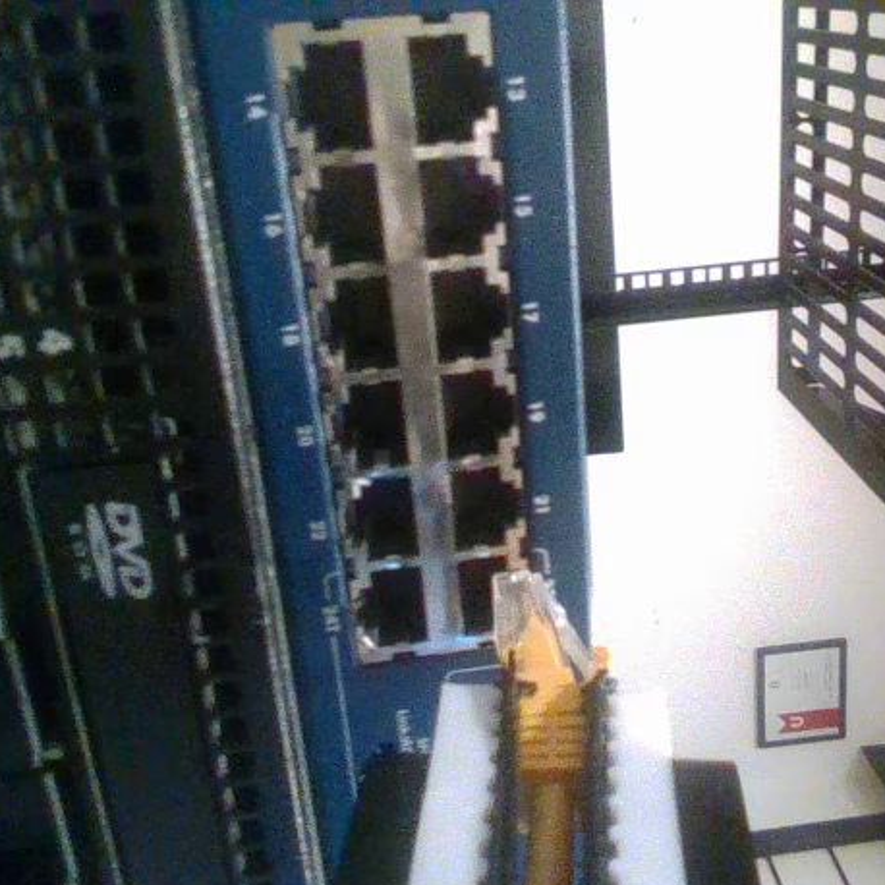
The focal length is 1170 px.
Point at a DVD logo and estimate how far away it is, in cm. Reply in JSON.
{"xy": [114, 530], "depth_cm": 14.6}
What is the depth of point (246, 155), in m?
0.141
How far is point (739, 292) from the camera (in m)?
0.875
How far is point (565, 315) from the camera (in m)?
0.155
